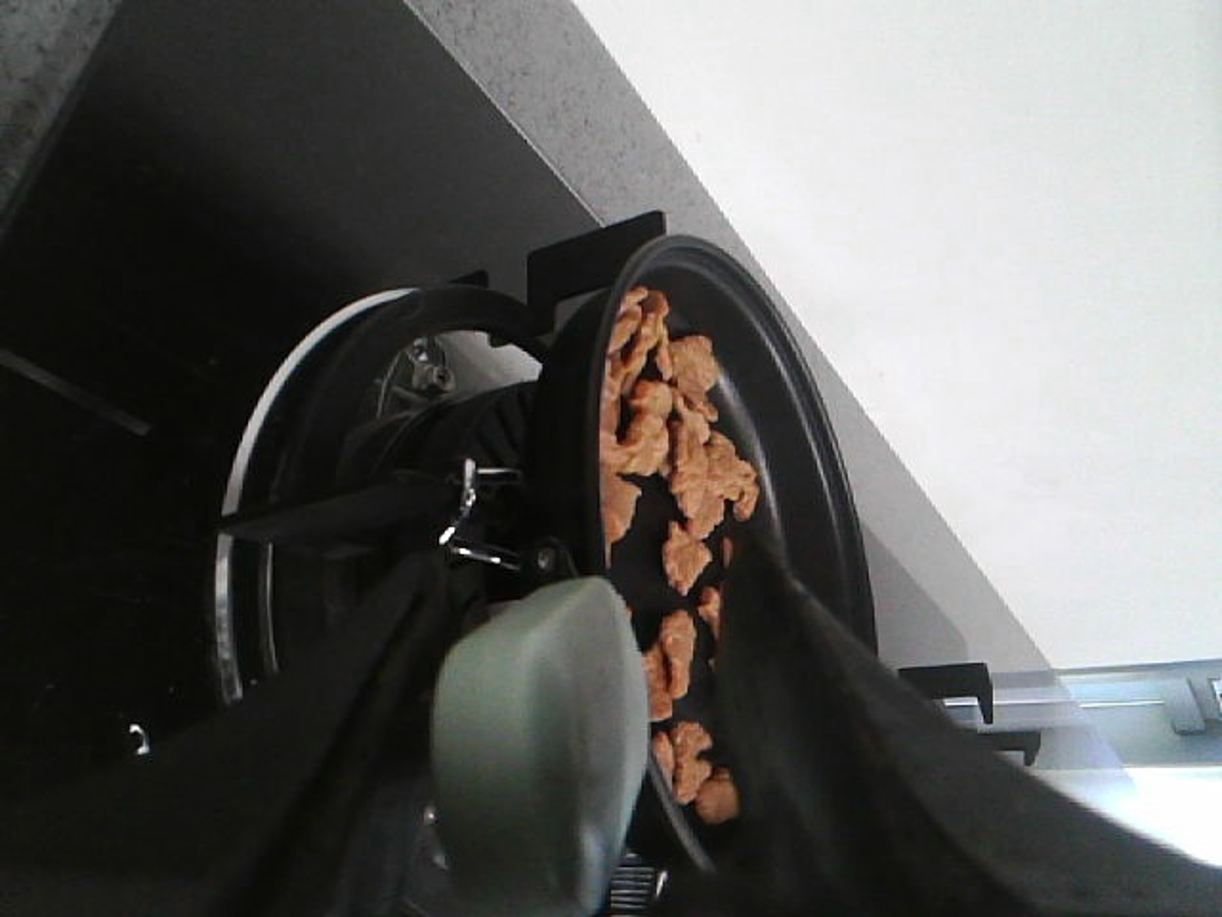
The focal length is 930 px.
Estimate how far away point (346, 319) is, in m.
0.239
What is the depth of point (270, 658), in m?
0.197
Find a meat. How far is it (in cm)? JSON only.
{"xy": [718, 793], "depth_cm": 22.1}
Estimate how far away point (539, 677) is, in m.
0.094
